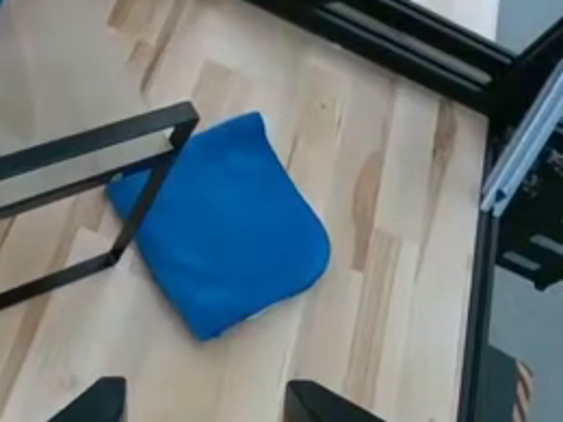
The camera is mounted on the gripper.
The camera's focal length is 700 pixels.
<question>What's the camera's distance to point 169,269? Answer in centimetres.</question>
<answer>Somewhere near 49.1 cm.</answer>
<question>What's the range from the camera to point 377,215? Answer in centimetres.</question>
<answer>Somewhere near 61.6 cm.</answer>
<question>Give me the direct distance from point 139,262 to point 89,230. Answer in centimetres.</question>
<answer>4.3 cm or so.</answer>
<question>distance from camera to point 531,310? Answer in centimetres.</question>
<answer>Around 184.0 cm.</answer>
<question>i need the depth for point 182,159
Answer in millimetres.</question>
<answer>Depth: 539 mm.</answer>
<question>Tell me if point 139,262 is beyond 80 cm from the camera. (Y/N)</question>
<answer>N.</answer>
